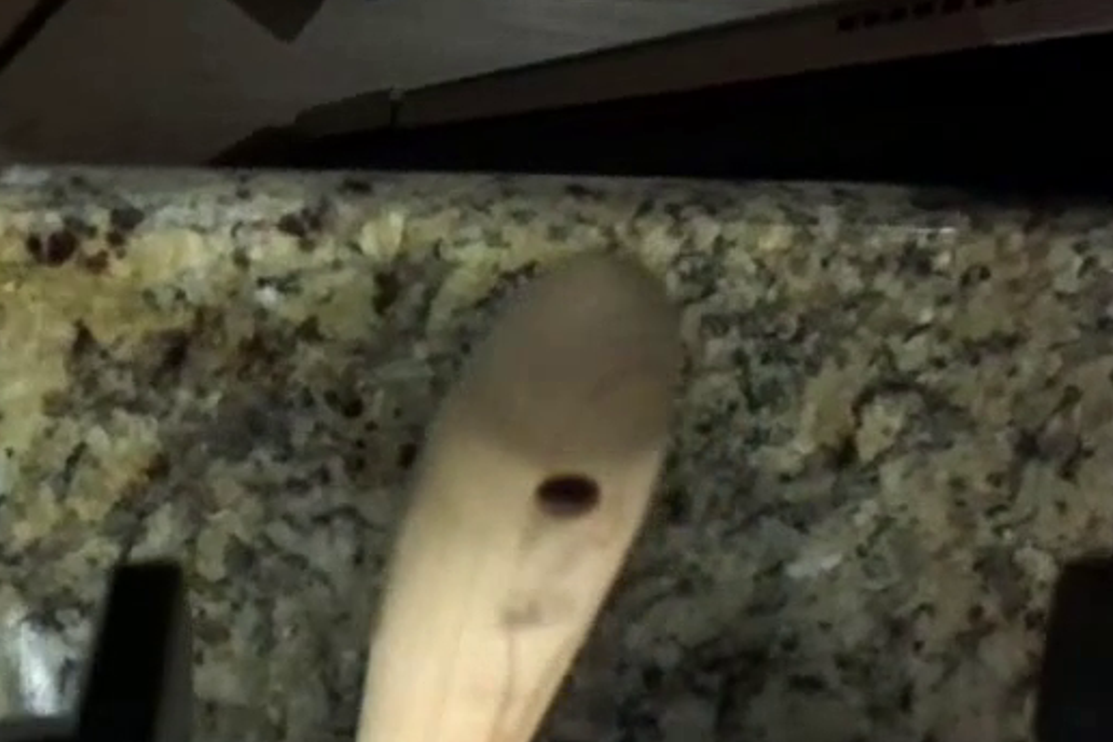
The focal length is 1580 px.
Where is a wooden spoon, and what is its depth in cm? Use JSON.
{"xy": [546, 438], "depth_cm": 14.1}
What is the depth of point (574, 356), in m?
0.138
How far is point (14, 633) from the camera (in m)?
0.310
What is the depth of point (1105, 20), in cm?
37.9
